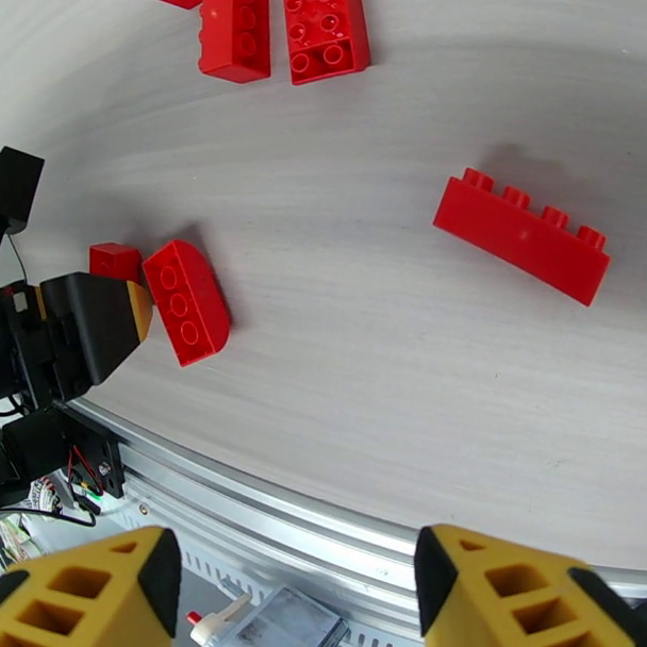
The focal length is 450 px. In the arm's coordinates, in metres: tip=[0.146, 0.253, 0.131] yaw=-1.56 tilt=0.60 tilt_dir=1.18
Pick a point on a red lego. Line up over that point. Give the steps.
Red lego: at (500, 226)
Where the gripper would land: (454, 378)
Gap right in the picture: about 0.020 m
Gap up in the picture: about 0.068 m
Picture right, in the arm's axes = (cos(yaw), sin(yaw)) = (cos(-1.56), sin(-1.56)) = (0.011, -1.000)
Picture up, in the arm's axes = (-sin(yaw), cos(yaw)) = (1.000, 0.011)
Move = gap right * picture right + gap up * picture up = 0.020 * (0.011, -1.000) + 0.068 * (1.000, 0.011) = (0.068, -0.019) m
Target = tip + move = (0.146, 0.253) + (0.068, -0.019) = (0.214, 0.234) m
Distance to move = sqrt(0.068^2 + (-0.019)^2) = 0.071 m
Lined up already (within 0.02 m)? 0.071 >= 0.02, so no
